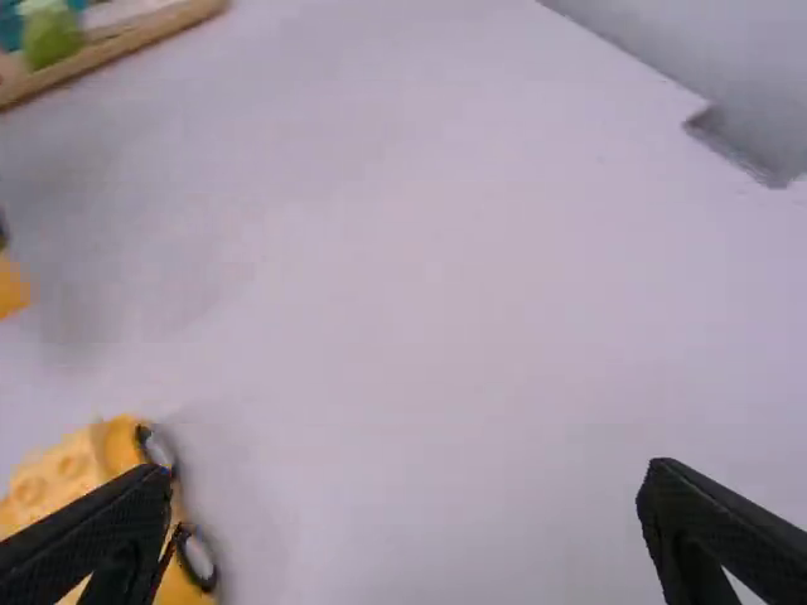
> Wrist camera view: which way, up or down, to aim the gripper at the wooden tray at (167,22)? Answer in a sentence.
In the gripper's camera frame, the direction toward the wooden tray is up.
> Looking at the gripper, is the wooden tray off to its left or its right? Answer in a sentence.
Aligning the TCP with the wooden tray requires a shift to the left.
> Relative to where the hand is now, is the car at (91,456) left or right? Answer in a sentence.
Aligning the TCP with the car at (91,456) requires a shift to the left.
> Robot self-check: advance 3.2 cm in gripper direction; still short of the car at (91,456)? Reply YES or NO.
YES
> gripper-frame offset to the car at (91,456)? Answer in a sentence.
In the end effector's frame, the offset from the fingertips to the car at (91,456) is 12.0 cm left, 5.9 cm down and 7.1 cm forward.
